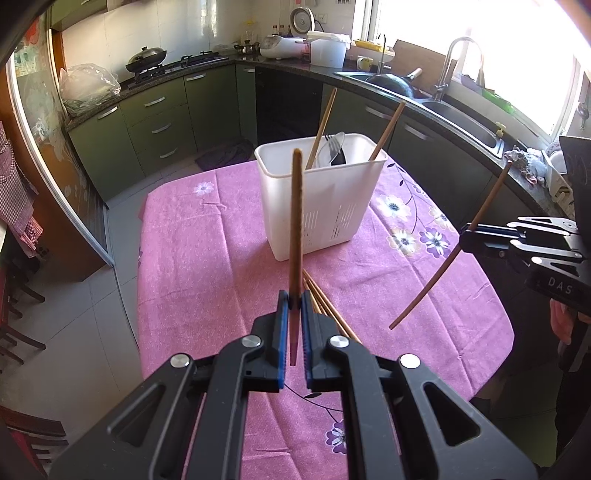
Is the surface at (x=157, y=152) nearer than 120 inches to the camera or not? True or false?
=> True.
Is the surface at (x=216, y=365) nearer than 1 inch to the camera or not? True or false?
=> False.
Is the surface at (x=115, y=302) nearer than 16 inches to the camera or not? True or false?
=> False.
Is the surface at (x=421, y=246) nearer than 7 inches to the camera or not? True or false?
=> False.
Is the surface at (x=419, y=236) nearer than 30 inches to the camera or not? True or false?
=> True.
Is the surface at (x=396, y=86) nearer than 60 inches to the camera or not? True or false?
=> True.
